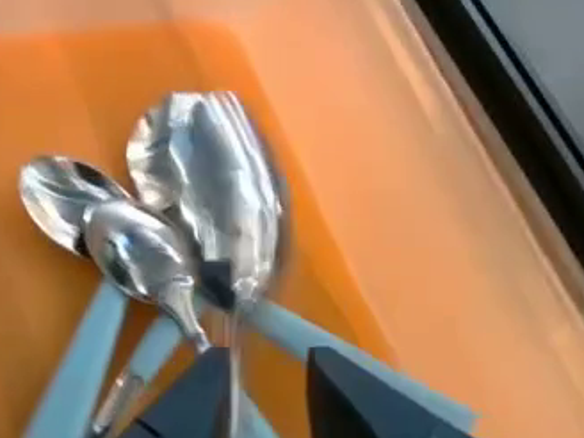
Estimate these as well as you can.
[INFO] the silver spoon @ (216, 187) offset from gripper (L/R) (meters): left: 0.014
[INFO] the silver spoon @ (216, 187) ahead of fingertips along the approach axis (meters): 0.073
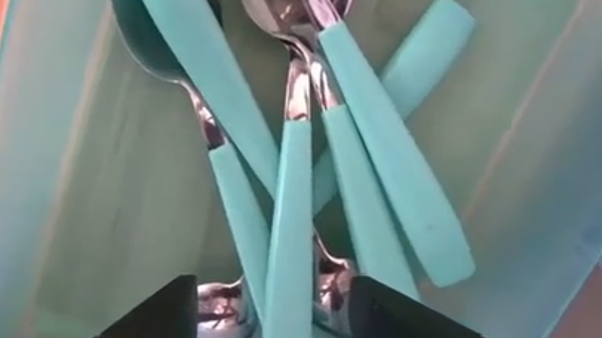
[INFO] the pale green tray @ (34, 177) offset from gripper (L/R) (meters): left: 0.095
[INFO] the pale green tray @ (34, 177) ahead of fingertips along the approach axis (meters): 0.102
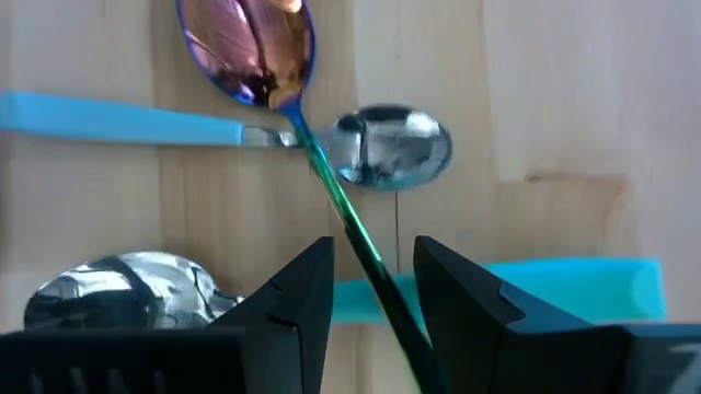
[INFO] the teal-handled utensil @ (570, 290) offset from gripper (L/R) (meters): right: 0.049
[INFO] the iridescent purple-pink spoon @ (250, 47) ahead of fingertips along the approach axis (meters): 0.025
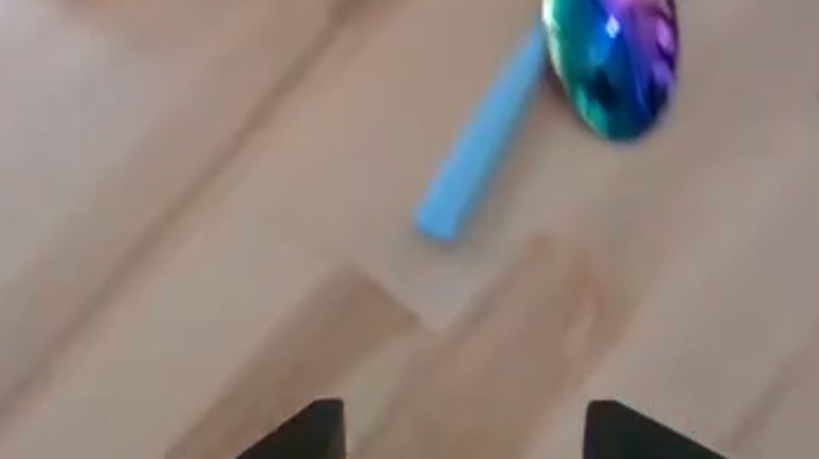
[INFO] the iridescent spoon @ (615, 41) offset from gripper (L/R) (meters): right: 0.060
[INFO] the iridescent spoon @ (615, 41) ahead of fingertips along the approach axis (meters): 0.163
